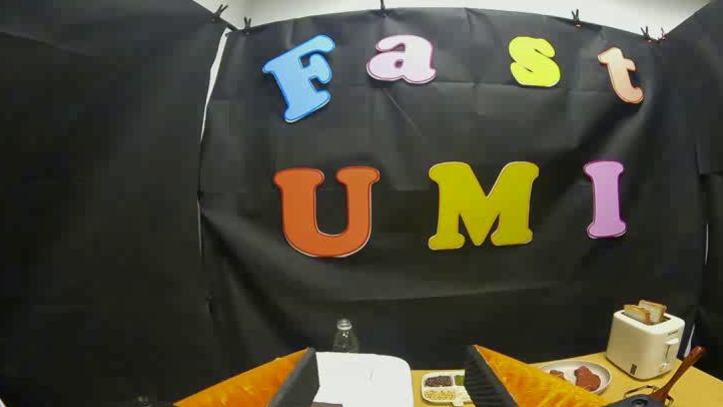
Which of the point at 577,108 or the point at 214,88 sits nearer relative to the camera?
the point at 577,108

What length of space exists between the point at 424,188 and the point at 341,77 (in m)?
0.504

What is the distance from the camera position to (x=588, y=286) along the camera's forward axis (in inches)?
32.57

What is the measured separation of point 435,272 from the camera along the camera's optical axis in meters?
0.921

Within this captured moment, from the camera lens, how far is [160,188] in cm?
84.8

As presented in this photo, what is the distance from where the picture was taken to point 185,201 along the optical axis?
0.939 meters

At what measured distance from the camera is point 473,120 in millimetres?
920

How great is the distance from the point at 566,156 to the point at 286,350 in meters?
1.177

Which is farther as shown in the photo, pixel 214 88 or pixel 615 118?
pixel 214 88

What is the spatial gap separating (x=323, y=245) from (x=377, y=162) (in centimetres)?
32.6

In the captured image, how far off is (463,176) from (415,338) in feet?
1.935

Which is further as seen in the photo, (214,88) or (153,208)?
(214,88)

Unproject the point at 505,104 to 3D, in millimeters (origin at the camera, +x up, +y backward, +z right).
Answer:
(364, -902, 447)

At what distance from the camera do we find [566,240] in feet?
2.792

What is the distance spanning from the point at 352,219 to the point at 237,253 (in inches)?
15.88

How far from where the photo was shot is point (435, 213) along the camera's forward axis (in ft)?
3.032

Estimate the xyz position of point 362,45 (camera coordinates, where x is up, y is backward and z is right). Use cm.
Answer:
(62.6, -99.7, -1.6)

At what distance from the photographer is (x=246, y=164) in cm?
101.8

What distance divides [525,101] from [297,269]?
0.947 meters

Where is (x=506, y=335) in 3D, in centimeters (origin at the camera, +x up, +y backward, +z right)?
(-48.2, -86.9, 45.2)

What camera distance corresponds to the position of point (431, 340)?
0.906 m
